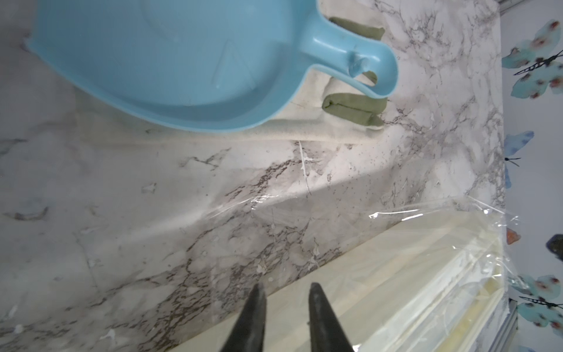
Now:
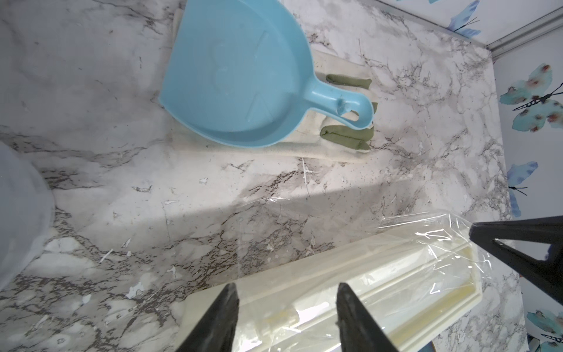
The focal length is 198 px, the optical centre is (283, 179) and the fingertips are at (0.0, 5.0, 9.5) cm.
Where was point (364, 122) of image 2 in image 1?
[385, 87]
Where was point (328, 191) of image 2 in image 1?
[333, 183]
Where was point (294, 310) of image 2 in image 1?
out of view
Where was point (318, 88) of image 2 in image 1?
[323, 33]
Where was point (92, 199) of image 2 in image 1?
out of view
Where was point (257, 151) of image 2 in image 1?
[234, 136]
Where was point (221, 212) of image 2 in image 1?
[184, 233]
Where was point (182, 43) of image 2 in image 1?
out of view
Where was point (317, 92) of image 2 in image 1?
[321, 40]
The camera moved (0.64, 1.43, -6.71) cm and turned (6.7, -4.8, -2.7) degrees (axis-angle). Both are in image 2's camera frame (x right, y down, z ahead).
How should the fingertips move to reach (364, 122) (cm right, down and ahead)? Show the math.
Match in image 1: (385, 87)
Lens distortion: small
Without the rotation = (385, 87) rotated by (-6.7, 4.8, 2.7) degrees = (405, 115)
Parallax in x = 405 - 364 = 41 px
Pixels from centre = 405 - 283 = 122 px
Depth = (focal length × move right - pixels from centre × move ahead) / parallax = (198 × 0.64 - 122 × (-6.71)) / 41 = (126.72 - (-818.62)) / 41 = 945.34 / 41 = 23.1 cm
Right of the camera ≈ 9.4 cm
Down from the camera ≈ -6.3 cm
Offset = (right, down, depth) - fingertips = (9.4, -6.3, 23.1) - (0.0, 5.0, 9.5) = (9.4, -11.3, 13.6) cm
Would the fingertips close on that exact spot? no
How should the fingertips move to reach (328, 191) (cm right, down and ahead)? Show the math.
Match in image 1: (333, 183)
Lens distortion: small
Without the rotation = (333, 183) rotated by (-6.7, 4.8, 2.7) degrees = (351, 210)
Parallax in x = 351 - 328 = 23 px
Pixels from centre = 351 - 283 = 68 px
Depth = (focal length × move right - pixels from centre × move ahead) / parallax = (198 × 0.64 - 68 × (-6.71)) / 23 = (126.72 - (-456.28)) / 23 = 583 / 23 = 25.3 cm
Right of the camera = (x - centre x) × depth / focal length = (328 - 283) × 25.3 / 198 = 5.8 cm
Down from the camera = (y - centre y) × depth / focal length = (191 - 179) × 25.3 / 198 = 1.5 cm
Offset = (right, down, depth) - fingertips = (5.8, 1.5, 25.3) - (0.0, 5.0, 9.5) = (5.8, -3.5, 15.8) cm
Would the fingertips close on that exact spot? no
